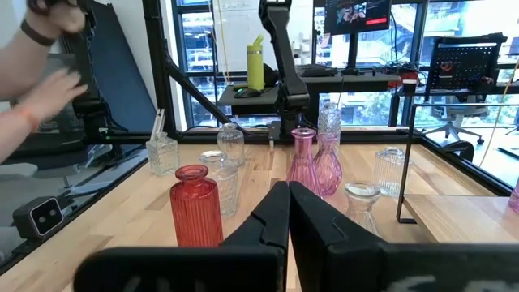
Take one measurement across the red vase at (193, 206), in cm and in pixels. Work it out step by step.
Physical size: about 4.8 cm
Endpoints: (172, 209), (218, 203)
Size in pixels = sqrt((218 - 172)^2 + (209 - 203)^2) = 46 px
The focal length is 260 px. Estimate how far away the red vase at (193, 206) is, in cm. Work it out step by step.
Distance from the camera = focal length * physical size / size in pixels = 260 * 4.8 / 46 = 27.1 cm
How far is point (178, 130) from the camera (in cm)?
81.2
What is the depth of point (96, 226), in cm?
41.0
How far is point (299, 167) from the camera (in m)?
0.383
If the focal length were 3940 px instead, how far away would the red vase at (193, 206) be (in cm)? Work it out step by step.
Distance from the camera = focal length * physical size / size in pixels = 3940 * 4.8 / 46 = 411.1 cm
